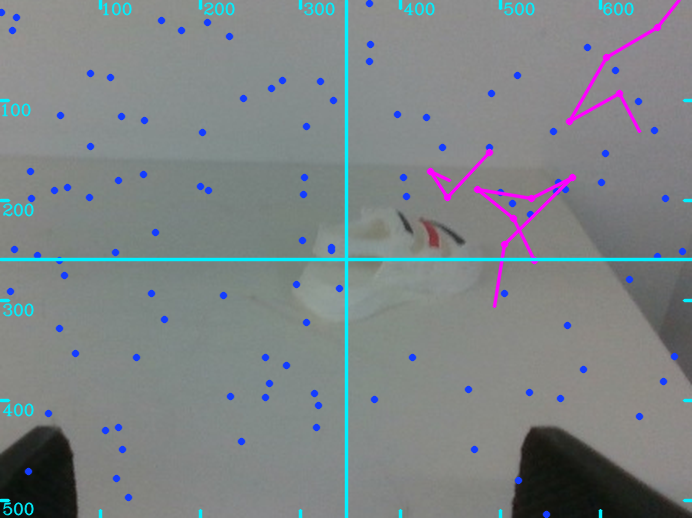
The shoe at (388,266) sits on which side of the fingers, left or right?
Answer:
right
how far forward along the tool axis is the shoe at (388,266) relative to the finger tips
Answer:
about 0.308 m
